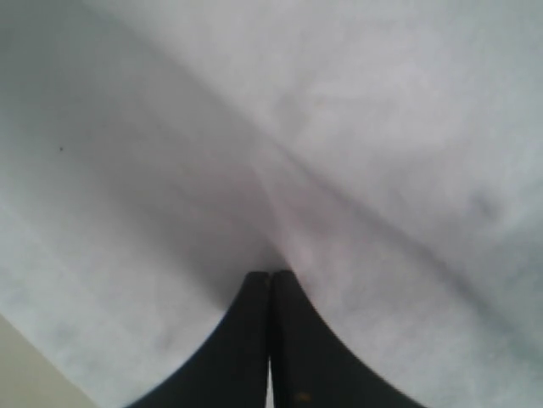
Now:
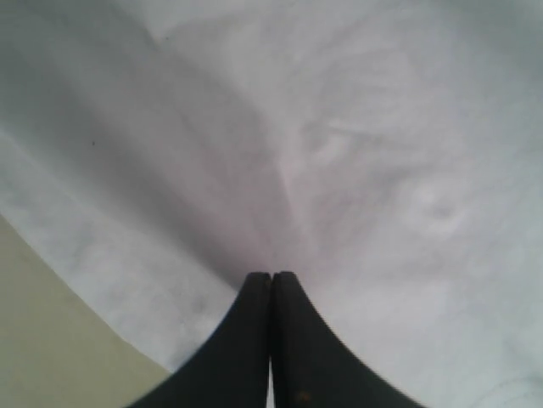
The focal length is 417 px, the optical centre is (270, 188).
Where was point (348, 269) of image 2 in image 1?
[387, 289]
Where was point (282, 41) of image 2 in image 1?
out of view
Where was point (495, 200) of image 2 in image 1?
out of view
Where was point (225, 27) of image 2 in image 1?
out of view
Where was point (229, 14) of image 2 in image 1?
out of view
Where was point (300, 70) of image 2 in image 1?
out of view
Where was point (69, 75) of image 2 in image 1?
out of view
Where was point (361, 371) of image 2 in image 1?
on the gripper
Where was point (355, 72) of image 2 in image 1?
out of view
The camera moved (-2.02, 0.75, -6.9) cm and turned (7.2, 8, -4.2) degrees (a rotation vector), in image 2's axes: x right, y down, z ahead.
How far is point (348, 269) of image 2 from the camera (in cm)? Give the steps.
In image 1: (387, 289)
Lens distortion: small
Corrected for the turn = (387, 289) rotated by (-7.2, -8, 4.2) degrees = (320, 349)
Disparity in y = 349 − 269 = 80 px
Pixels from centre = 349 − 188 = 161 px
Depth = (focal length × move down − pixels from centre × move ahead) / disparity = (417 × 0.75 − 161 × (-6.9)) / 80 = (312.75 − (-1110.9)) / 80 = 1423.65 / 80 = 17.8 cm
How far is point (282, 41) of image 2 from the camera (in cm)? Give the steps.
In image 1: out of view, so can't triangulate
Depth ≈ 17.5 cm
